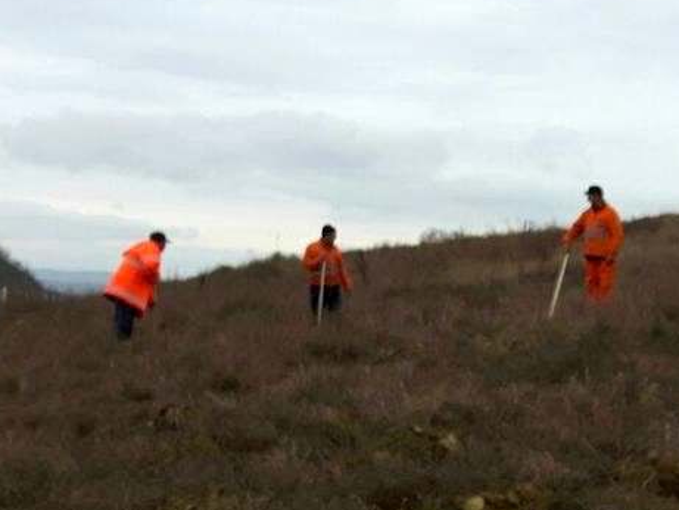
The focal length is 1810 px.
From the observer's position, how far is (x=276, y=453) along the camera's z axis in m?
10.0

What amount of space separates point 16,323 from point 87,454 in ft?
42.6

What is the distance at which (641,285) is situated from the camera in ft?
68.2

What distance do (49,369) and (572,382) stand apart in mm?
6484

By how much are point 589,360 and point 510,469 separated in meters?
4.26

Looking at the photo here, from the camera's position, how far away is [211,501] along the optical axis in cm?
886

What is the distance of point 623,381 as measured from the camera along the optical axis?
12.3m

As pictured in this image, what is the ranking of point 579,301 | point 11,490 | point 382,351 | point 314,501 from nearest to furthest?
point 314,501 → point 11,490 → point 382,351 → point 579,301

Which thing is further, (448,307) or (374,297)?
(374,297)

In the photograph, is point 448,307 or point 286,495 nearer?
point 286,495

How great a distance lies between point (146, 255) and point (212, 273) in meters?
19.2

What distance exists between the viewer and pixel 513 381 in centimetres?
1303

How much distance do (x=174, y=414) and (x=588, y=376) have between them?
2914 mm

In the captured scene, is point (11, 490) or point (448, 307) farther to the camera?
point (448, 307)

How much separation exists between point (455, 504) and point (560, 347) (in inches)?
216

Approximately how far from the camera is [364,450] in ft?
33.3

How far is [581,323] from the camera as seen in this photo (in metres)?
15.5

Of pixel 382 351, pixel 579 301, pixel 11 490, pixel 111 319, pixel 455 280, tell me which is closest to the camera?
pixel 11 490

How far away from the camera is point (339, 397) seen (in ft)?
40.2

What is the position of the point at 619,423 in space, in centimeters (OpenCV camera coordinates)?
(166, 100, 1068)

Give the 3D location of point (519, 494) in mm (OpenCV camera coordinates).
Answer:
(850, 1132, 8553)

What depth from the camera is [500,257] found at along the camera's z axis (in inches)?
1266

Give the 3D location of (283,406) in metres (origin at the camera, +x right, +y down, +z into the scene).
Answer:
(-0.36, 0.98, 11.76)
